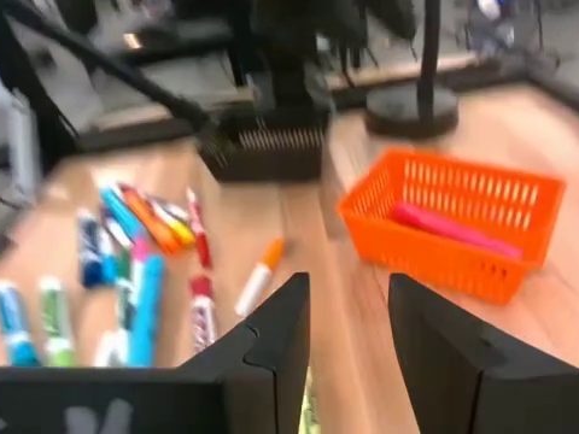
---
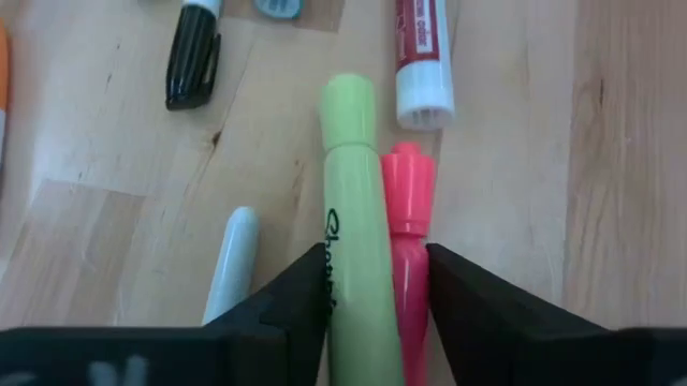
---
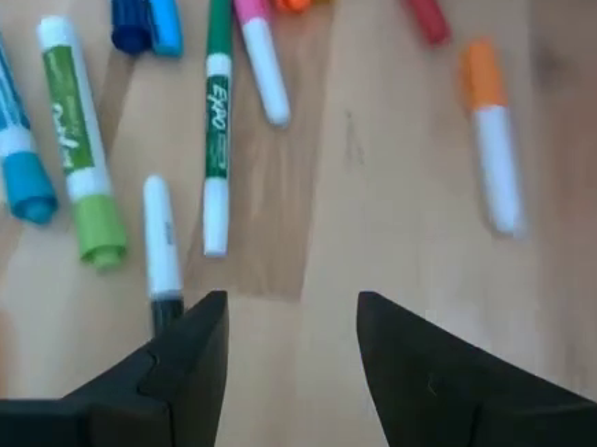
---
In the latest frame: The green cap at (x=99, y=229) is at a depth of 6.2 inches.
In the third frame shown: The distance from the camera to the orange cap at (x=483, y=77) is 7.5 inches.
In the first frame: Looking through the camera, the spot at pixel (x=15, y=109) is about 21.3 inches away.
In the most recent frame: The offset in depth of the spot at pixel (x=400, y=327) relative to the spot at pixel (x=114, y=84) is -4.4 inches.
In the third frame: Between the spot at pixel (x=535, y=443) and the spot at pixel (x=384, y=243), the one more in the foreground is the spot at pixel (x=535, y=443).
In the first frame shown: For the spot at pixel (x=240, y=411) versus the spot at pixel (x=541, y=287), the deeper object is the spot at pixel (x=541, y=287).
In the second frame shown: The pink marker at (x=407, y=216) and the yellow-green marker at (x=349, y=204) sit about 0.7 inches from each other.
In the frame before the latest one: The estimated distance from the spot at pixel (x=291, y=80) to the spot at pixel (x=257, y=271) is 2.6 inches.
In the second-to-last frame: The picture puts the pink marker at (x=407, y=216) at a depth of 3.8 inches.
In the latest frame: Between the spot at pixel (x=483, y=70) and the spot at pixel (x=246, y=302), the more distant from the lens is the spot at pixel (x=483, y=70).
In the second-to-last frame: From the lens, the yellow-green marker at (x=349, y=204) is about 3.5 inches away.
